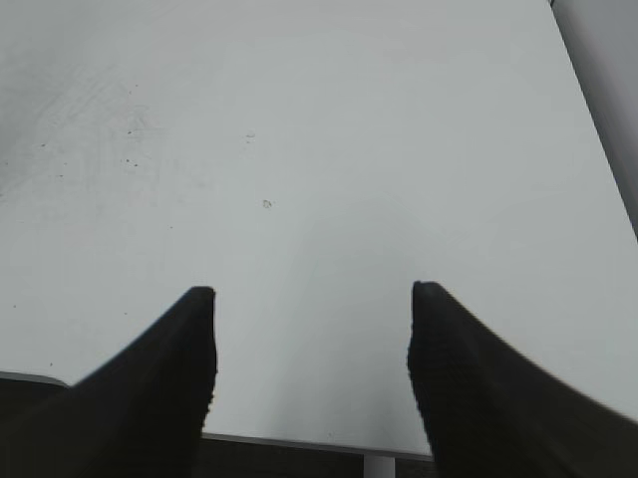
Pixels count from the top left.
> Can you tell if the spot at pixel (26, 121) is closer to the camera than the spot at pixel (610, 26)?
yes
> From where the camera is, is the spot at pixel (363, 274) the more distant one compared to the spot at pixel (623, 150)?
no
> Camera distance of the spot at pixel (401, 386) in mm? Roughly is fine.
~329 mm
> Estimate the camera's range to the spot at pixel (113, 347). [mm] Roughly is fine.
~332 mm
